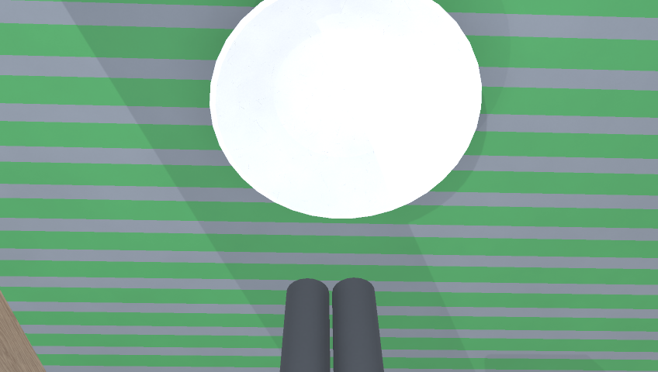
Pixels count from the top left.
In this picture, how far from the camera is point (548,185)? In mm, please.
Roughly 313 mm
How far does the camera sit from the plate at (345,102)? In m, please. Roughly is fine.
Roughly 0.27 m
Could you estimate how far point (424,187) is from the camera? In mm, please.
Roughly 282 mm
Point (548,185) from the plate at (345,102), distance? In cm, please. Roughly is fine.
Roughly 15 cm
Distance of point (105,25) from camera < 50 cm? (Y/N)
Y
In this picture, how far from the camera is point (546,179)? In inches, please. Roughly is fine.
Roughly 12 in
